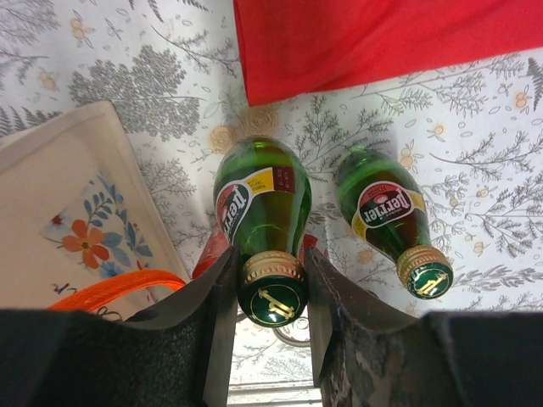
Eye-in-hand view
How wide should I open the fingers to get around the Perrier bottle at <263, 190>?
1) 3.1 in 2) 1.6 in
2) 1.6 in
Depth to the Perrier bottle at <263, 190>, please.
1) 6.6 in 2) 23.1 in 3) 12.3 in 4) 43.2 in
1) 6.6 in
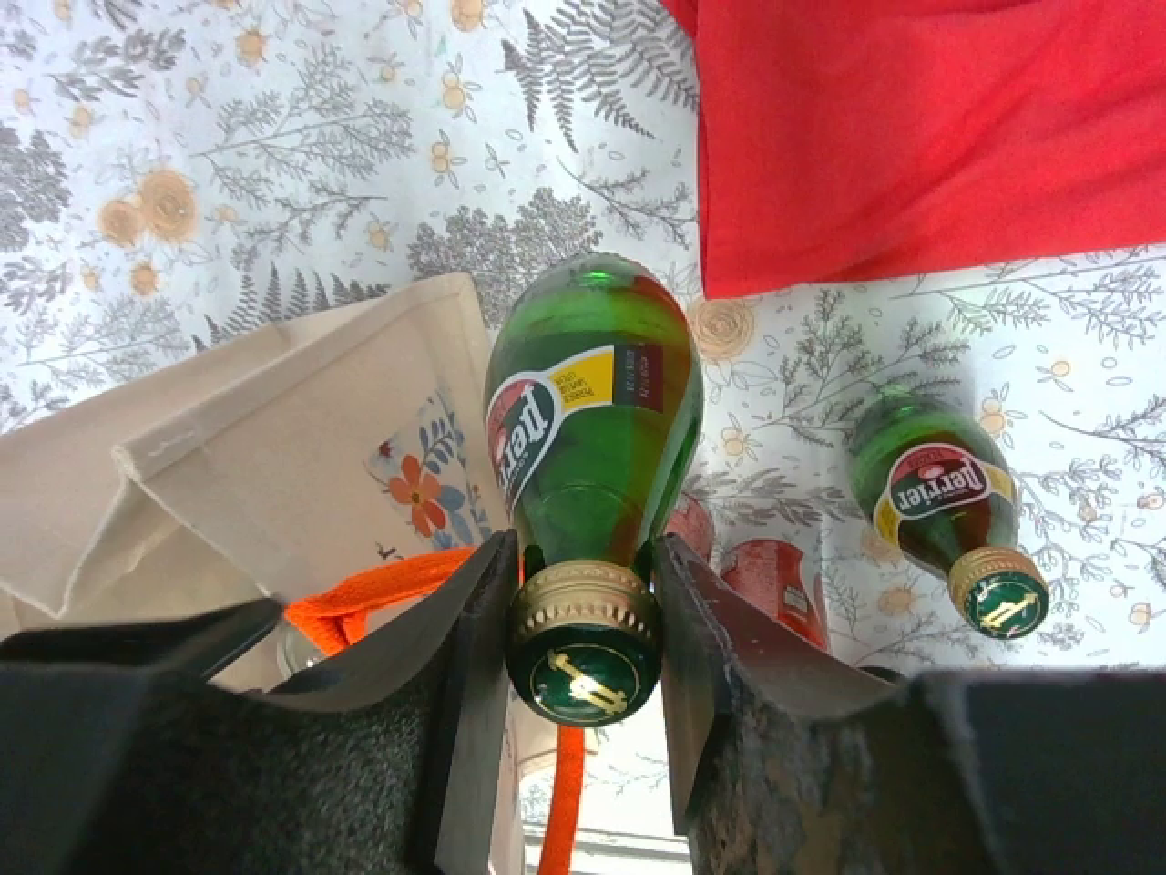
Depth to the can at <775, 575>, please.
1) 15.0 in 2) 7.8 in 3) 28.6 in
1) 15.0 in
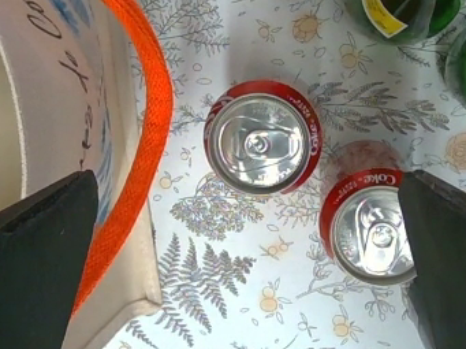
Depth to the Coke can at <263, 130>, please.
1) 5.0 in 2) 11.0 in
2) 11.0 in
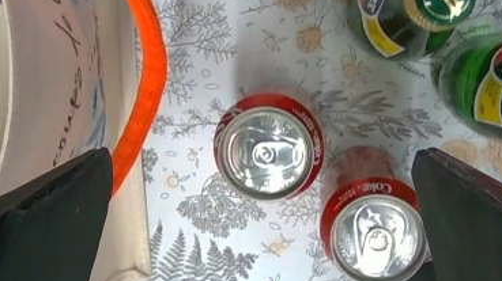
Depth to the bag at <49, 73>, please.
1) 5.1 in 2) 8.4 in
2) 8.4 in
